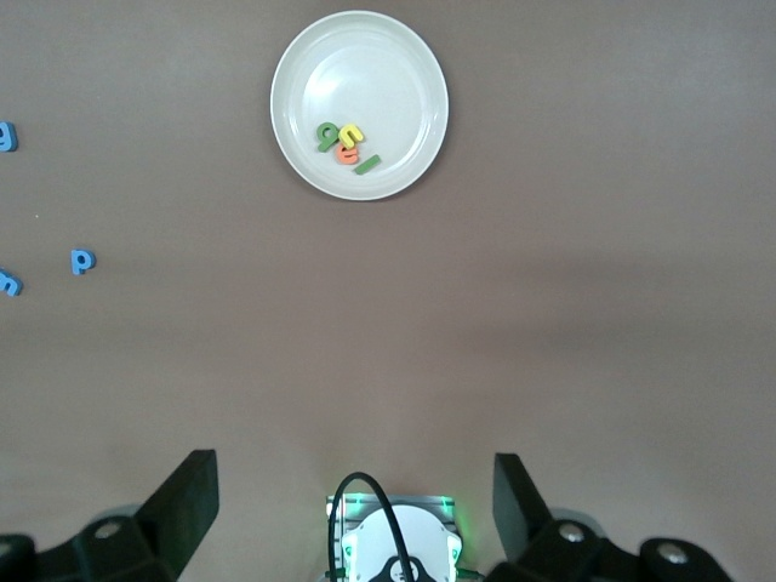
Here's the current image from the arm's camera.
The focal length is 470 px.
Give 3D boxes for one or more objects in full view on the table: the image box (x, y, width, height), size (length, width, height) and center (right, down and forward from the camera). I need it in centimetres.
- white plate: [270, 11, 179, 189], [19.4, 19.3, 2.0], [-3.2, -20.6, 53.6] cm

